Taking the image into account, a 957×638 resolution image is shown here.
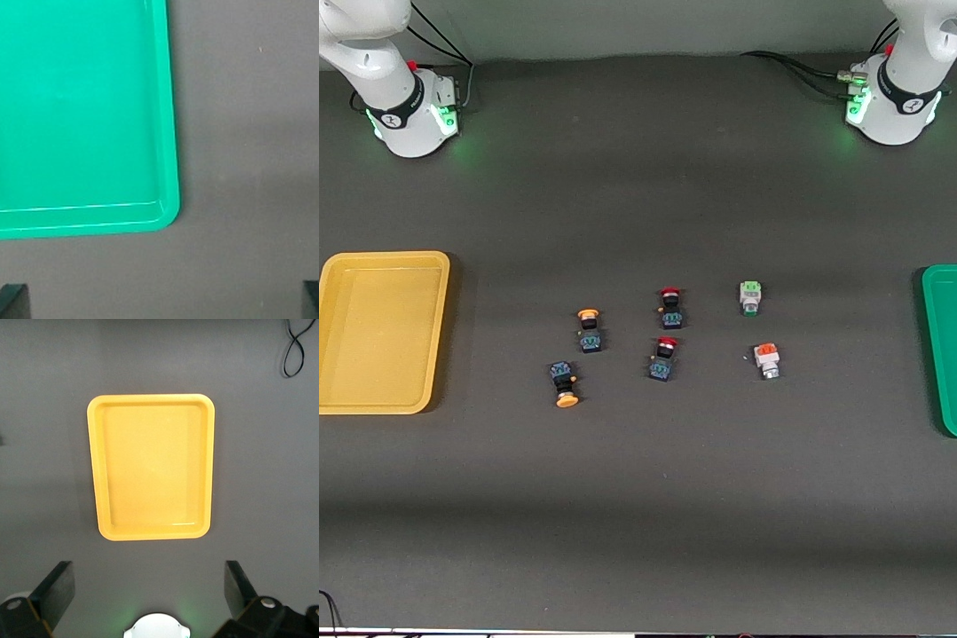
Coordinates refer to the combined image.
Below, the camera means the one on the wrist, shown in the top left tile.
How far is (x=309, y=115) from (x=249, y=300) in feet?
0.844

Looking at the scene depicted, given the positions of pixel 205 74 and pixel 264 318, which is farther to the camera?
pixel 264 318

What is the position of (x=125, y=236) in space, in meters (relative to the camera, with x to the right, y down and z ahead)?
(-0.041, 0.096, 0.634)

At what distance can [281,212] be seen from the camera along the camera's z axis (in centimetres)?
61.1

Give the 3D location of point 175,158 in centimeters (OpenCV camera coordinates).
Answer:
(1.9, -0.1, 56.9)

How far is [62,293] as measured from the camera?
666 mm

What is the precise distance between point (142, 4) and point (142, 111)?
0.399ft

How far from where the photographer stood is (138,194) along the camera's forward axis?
2.013ft

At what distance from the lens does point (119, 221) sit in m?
0.601

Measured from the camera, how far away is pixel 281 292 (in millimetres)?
646

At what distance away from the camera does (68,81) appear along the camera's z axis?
575 mm

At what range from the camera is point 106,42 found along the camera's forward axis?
1.830 feet

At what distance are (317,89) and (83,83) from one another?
0.271 meters

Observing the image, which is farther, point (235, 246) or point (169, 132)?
point (235, 246)

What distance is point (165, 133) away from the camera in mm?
559

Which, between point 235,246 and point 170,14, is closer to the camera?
point 170,14

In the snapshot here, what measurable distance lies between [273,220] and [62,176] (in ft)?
0.869

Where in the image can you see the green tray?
(48, 87)
